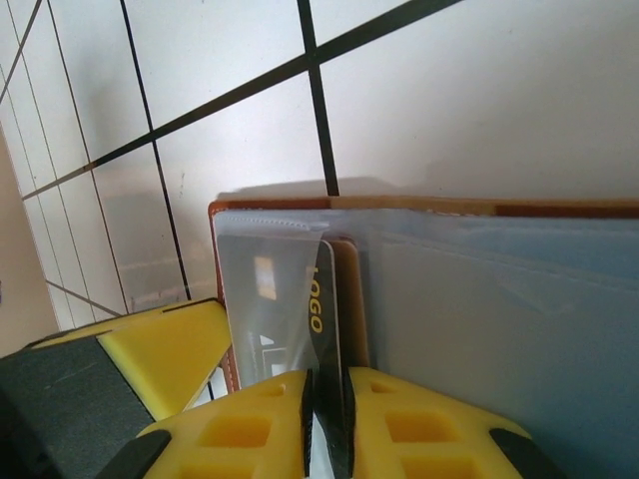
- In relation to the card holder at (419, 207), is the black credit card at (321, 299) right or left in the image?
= left
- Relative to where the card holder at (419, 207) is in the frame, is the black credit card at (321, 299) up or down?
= down
